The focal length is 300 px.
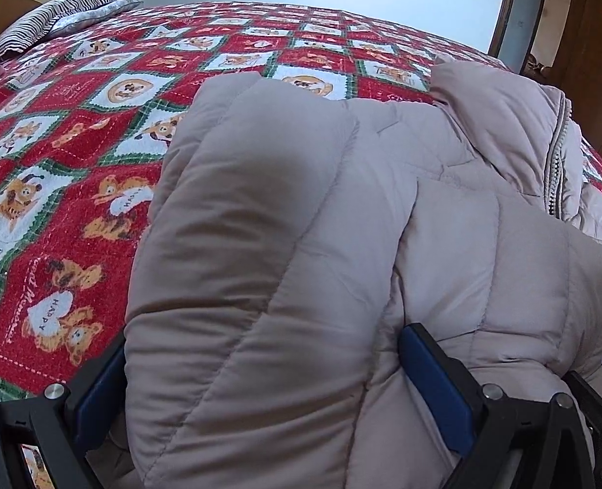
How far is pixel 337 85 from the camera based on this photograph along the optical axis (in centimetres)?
26.8

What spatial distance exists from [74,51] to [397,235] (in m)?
0.581

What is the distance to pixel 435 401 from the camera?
2.99 inches

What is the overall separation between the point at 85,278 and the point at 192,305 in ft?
0.297

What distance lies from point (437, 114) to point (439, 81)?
43mm

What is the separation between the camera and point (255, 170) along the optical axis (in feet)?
0.283

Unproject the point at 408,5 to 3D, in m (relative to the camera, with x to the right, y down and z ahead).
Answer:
(0.739, -1.516, 1.398)

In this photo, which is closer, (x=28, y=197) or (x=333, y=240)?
(x=333, y=240)

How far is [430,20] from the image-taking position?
144.5 centimetres

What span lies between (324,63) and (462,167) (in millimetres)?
227

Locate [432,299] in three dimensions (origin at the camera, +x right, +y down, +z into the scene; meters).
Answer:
(0.053, 0.022, 0.111)

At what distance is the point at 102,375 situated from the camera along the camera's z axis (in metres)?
0.066

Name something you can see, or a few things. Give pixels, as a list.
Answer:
- striped pillow [43,14]

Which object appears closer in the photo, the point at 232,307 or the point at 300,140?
the point at 232,307

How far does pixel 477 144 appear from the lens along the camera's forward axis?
18.8 centimetres

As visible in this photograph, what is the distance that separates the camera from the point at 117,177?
16.3 centimetres

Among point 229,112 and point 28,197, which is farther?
point 28,197

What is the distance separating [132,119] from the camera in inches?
8.40
